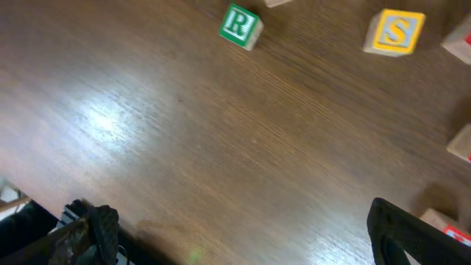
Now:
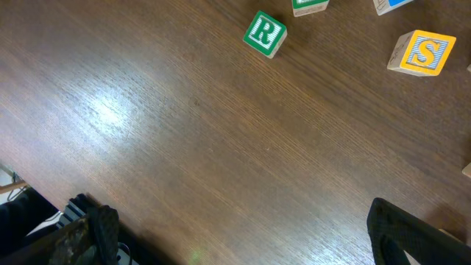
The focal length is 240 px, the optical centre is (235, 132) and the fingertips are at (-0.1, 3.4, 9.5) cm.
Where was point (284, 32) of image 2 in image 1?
[258, 22]
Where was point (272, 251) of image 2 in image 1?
[267, 243]
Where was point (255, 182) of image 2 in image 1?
[244, 175]
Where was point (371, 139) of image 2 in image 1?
[354, 123]
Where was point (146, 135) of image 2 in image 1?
[134, 136]
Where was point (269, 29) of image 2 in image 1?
[243, 21]
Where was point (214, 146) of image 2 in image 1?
[201, 142]
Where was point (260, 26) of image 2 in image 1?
[233, 19]
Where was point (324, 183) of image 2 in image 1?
[312, 171]
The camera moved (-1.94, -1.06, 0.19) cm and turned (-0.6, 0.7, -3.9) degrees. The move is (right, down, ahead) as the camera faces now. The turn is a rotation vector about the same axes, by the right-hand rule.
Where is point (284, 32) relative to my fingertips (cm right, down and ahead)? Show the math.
Same point in image 1: (258, 22)
Lens distortion: small
Without the rotation = (258, 22) rotated by (0.6, -0.7, 3.9) degrees = (263, 21)
Disparity in x = 263 − 284 = -21 px
Pixels from centre = 263 − 235 = 28 px
Depth = (focal length × move right − pixels from centre × move ahead) / disparity = (240 × (-1.94) − 28 × 0.19) / (-21) = (-465.6 − 5.32) / (-21) = -470.92 / (-21) = 22.4 cm
Right of the camera ≈ 4.6 cm
Down from the camera ≈ -9.5 cm
From the fingertips = (right, down, depth) − fingertips = (4.6, -9.5, 22.4) − (-0.1, 3.4, 9.5) = (4.7, -12.9, 12.9) cm
Would closing now pinch that exact spot? no
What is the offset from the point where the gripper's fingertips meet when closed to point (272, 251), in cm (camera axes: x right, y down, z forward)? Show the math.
Same point in image 1: (267, 243)
Lens distortion: small
Without the rotation = (267, 243) rotated by (0.6, -0.7, 3.9) degrees = (256, 242)
Disparity in x = 256 − 272 = -16 px
Pixels from centre = 256 − 235 = 21 px
Depth = (focal length × move right − pixels from centre × move ahead) / disparity = (240 × (-1.94) − 21 × 0.19) / (-16) = (-465.6 − 3.99) / (-16) = -469.59 / (-16) = 29.3 cm
Right of the camera = (x − centre x) × depth / focal length = (272 − 235) × 29.3 / 240 = 4.5 cm
Down from the camera = (y − centre y) × depth / focal length = (251 − 132) × 29.3 / 240 = 14.5 cm
From the fingertips = (right, down, depth) − fingertips = (4.5, 14.5, 29.3) − (-0.1, 3.4, 9.5) = (4.6, 11.1, 19.8) cm
Would closing now pinch that exact spot? no
